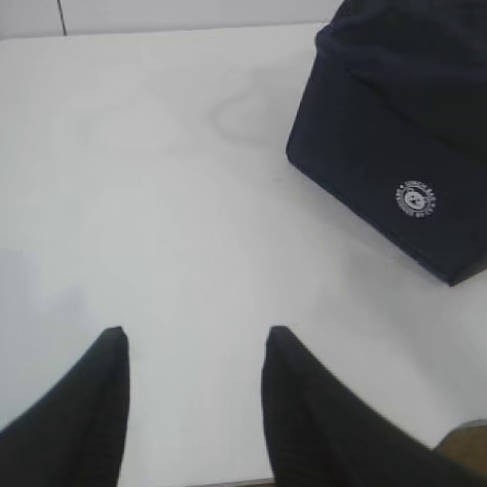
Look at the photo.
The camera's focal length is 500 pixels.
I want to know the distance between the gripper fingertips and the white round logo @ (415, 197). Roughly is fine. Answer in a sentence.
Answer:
The Euclidean distance from the gripper fingertips to the white round logo @ (415, 197) is 13in.
